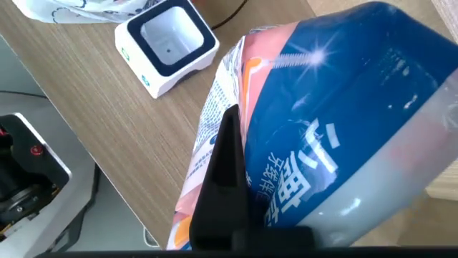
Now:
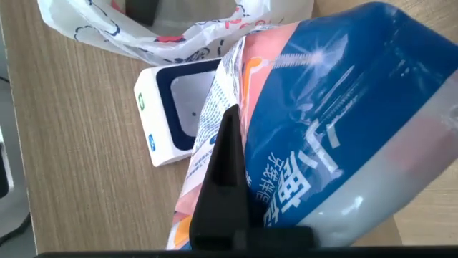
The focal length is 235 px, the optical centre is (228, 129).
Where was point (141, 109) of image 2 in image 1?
[127, 59]
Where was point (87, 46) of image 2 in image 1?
[66, 25]
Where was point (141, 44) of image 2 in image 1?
[105, 7]
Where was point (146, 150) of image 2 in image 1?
[144, 89]
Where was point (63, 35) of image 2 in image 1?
[44, 22]
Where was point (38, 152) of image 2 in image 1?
[72, 113]
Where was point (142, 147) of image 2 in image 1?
[140, 89]
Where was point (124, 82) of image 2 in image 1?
[107, 45]
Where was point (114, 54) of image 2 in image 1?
[89, 24]
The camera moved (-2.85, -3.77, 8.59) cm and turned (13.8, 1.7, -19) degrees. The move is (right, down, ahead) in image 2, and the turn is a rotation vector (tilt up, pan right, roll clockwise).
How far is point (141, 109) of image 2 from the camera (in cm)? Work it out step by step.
In image 1: (127, 59)
Lens distortion: small
Without the rotation = (127, 59) rotated by (-13.8, -1.7, 19) degrees = (143, 88)
Shift in y = 88 − 109 = -21 px
Pixels from centre = 88 − 129 = -41 px
Depth = (focal length × move down − pixels from centre × move ahead) / shift = (235 × (-3.77) − (-41) × 8.59) / (-21) = (-885.95 − (-352.19)) / (-21) = -533.76 / (-21) = 25.4 cm
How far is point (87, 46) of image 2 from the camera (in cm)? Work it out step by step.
In image 1: (66, 25)
Lens distortion: small
Without the rotation = (66, 25) rotated by (-13.8, -1.7, 19) degrees = (103, 42)
Shift in x = 103 − 87 = 16 px
Pixels from centre = 103 − 228 = -125 px
Depth = (focal length × move right − pixels from centre × move ahead) / shift = (235 × (-2.85) − (-125) × 8.59) / 16 = (-669.75 − (-1073.75)) / 16 = 404 / 16 = 25.2 cm
